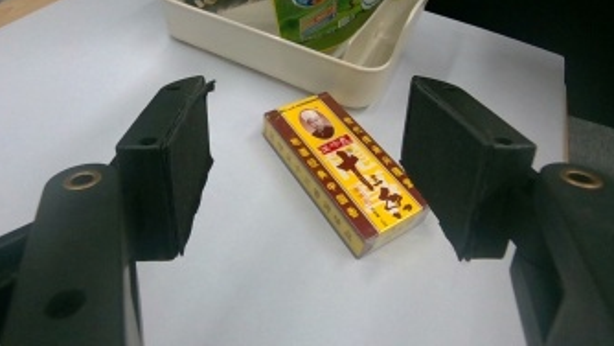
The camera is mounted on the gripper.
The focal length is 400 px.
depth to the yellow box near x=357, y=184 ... 259 mm
